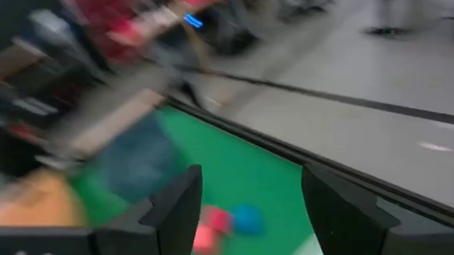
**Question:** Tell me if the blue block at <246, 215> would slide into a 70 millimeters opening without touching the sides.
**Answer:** yes

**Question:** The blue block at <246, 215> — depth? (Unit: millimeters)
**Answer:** 363 millimeters

